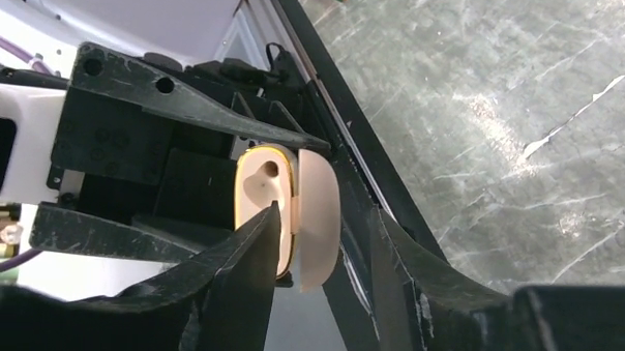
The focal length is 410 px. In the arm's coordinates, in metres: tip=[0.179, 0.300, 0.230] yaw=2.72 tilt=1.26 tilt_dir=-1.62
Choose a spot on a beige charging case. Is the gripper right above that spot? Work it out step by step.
Beige charging case: pixel (302, 181)
Spot straight below the gripper: (324, 217)
Error right in the picture ≈ 0.005 m (measured parallel to the ground, though from here the point appears left of the landing spot)
Error up in the picture ≈ 0.010 m
Picture right, in the arm's axes = (cos(yaw), sin(yaw)) = (cos(2.72), sin(2.72)) = (-0.912, 0.409)
Picture up, in the arm's axes = (-sin(yaw), cos(yaw)) = (-0.409, -0.912)
Move = error right × picture right + error up × picture up = 0.005 × (-0.912, 0.409) + 0.010 × (-0.409, -0.912) = (-0.009, -0.007) m
Target = tip + move = (0.179, 0.300) + (-0.009, -0.007) = (0.170, 0.293) m
Length of the move = √((-0.009)² + (-0.007)²) = 0.011 m
Lined up (within 0.02 m)? 0.011 < 0.02, so yes
